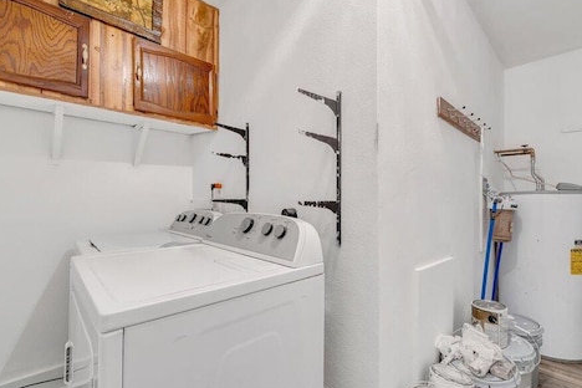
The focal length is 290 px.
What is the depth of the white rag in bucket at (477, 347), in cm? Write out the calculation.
Edge pixels: (436, 337), (511, 366)
True size ~ 38.9 cm
Size in pixels = sqrt((511 - 436)**2 + (366 - 337)**2) = 80 px
Distance from the camera = focal length * true size / size in pixels = 290 * 38.9 / 80 = 141.0 cm
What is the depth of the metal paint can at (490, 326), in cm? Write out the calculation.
Edge pixels: (501, 302), (501, 348)
True size ~ 24.6 cm
Size in pixels = 348 - 302 = 46 px
Distance from the camera = focal length * true size / size in pixels = 290 * 24.6 / 46 = 155.1 cm
